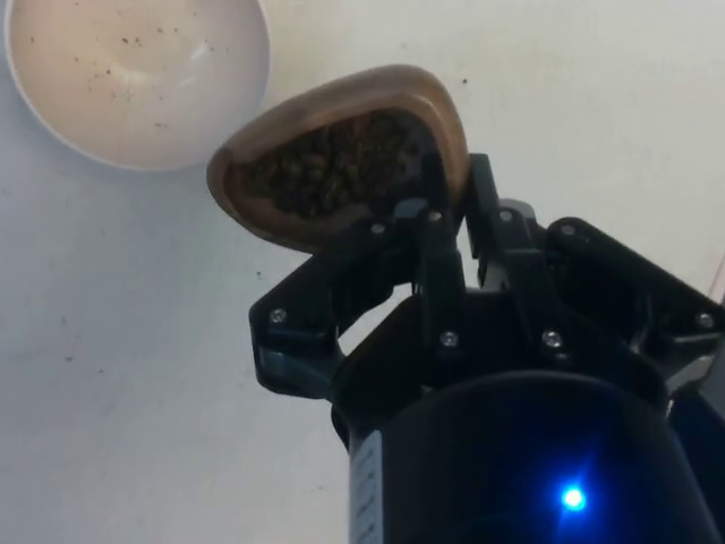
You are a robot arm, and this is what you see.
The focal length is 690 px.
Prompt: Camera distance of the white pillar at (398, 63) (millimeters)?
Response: Not in view

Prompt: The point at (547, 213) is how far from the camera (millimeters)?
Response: 505 mm

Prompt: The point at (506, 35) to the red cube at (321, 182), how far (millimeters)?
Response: Not visible

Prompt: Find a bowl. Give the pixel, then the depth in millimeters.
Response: (135, 78), 376 mm

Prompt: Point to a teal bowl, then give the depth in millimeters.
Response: Not in view

